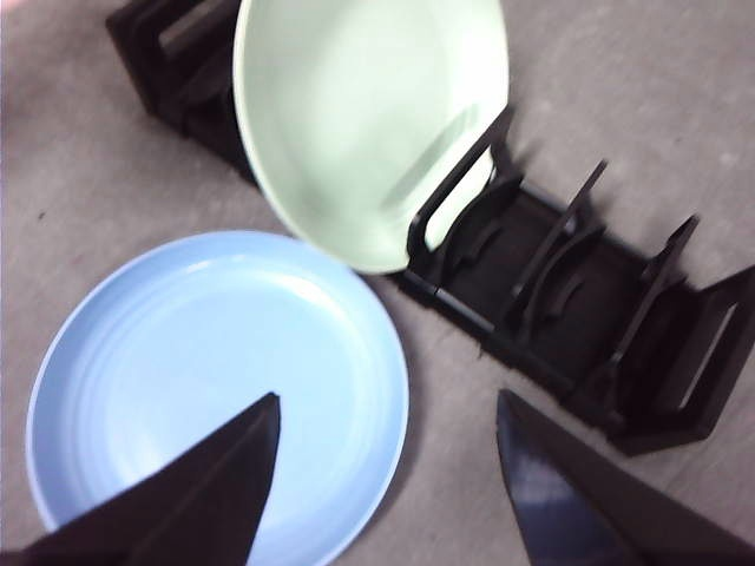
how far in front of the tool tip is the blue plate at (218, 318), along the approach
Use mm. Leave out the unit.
192
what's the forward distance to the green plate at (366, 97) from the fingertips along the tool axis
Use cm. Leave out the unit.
22.6
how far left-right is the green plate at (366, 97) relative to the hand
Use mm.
left: 12
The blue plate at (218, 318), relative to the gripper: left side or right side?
left
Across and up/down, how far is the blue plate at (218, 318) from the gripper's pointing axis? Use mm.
left: 103; down: 67
